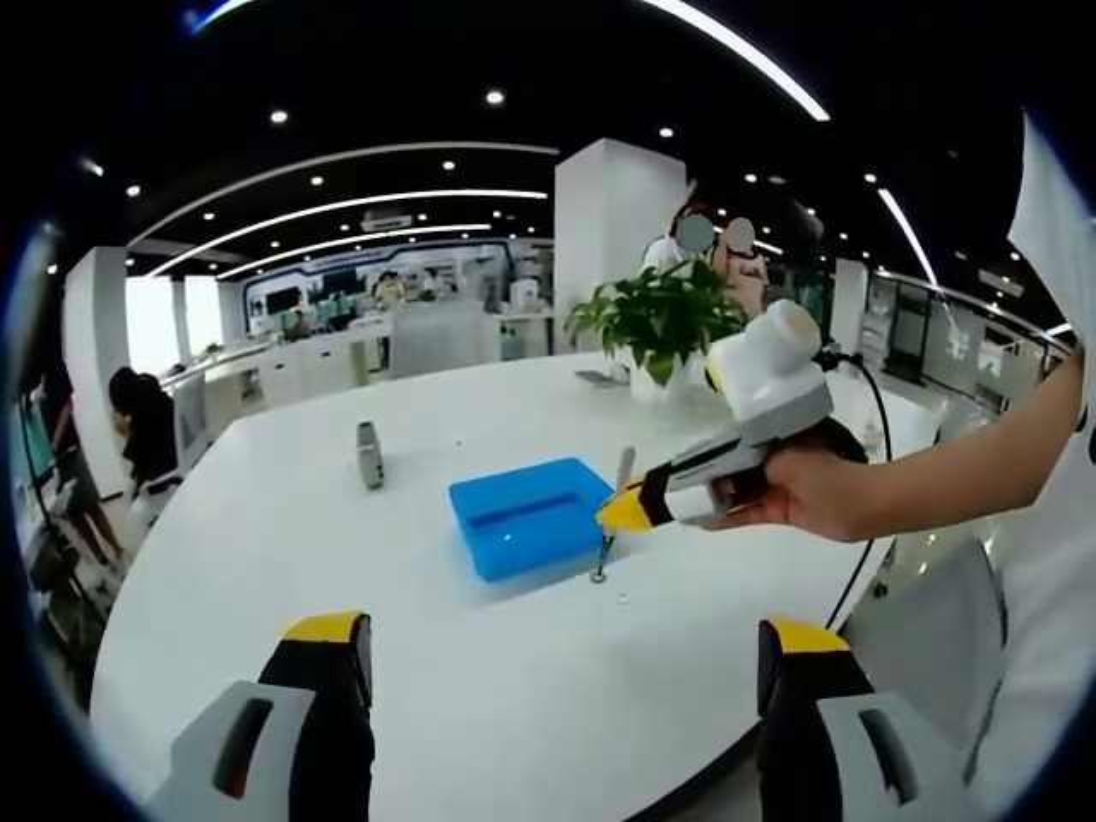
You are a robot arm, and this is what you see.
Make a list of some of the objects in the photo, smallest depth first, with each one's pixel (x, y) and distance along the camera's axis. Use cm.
blue plastic tray: [524, 519]; 42.9 cm
green potted plant: [663, 321]; 64.9 cm
white chair: [427, 338]; 168.2 cm
white pillar: [613, 199]; 278.4 cm
white pillar: [851, 278]; 435.9 cm

